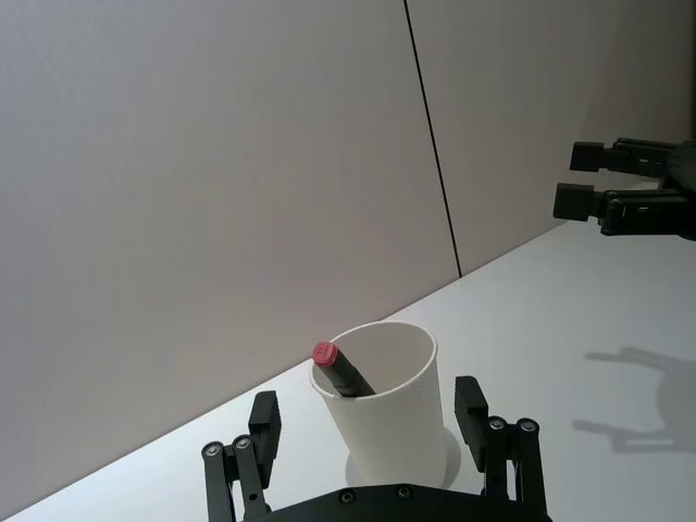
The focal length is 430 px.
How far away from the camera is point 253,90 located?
0.443m

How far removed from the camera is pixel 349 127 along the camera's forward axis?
0.502 metres

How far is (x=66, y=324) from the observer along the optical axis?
1.336 feet

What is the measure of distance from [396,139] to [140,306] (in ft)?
1.145

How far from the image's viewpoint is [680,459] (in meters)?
0.292

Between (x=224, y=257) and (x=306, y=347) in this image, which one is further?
(x=306, y=347)

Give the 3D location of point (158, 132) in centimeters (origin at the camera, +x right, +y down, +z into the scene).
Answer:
(-18.4, -11.9, 40.9)

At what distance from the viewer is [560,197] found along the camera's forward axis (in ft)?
0.765

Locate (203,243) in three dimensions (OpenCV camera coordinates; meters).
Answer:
(-0.154, -0.013, 0.452)

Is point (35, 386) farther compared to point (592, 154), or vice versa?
point (35, 386)

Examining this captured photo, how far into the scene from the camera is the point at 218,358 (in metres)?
0.485

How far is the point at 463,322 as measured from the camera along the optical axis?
0.501 meters

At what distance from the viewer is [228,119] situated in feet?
1.435

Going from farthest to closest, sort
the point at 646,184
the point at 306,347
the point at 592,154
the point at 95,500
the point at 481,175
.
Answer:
1. the point at 646,184
2. the point at 481,175
3. the point at 306,347
4. the point at 95,500
5. the point at 592,154

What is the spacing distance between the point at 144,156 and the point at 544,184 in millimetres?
574

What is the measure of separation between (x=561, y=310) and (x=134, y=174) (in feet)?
1.553

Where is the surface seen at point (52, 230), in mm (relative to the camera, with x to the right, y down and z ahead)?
(-270, -23, 385)

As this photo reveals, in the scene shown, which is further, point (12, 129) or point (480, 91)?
point (480, 91)

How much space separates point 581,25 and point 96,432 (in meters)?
0.836

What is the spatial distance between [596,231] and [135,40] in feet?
2.153

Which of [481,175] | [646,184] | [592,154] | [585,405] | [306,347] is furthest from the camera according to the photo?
[646,184]

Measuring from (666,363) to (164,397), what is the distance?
1.619 ft

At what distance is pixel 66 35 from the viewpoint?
36.1 cm
